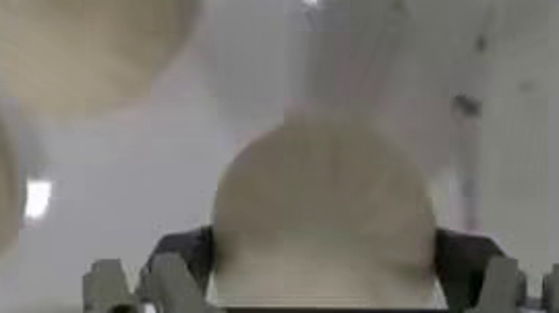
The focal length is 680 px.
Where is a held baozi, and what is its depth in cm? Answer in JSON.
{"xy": [321, 214], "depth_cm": 21.8}
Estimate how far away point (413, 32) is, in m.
0.336
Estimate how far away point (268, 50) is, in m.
0.316
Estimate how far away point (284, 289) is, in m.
0.217
